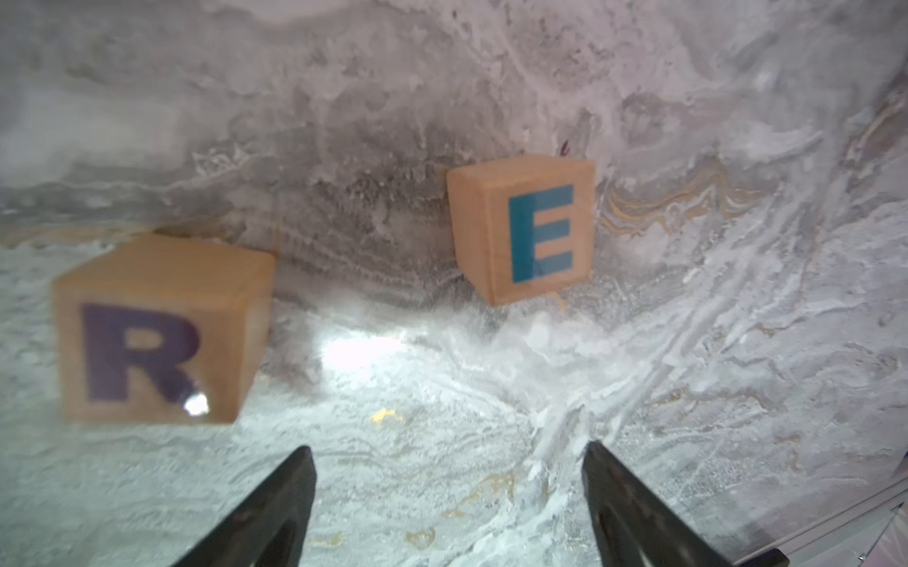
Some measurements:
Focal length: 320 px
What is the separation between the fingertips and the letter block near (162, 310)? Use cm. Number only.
7.9
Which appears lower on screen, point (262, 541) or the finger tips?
point (262, 541)
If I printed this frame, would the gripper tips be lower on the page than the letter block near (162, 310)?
yes
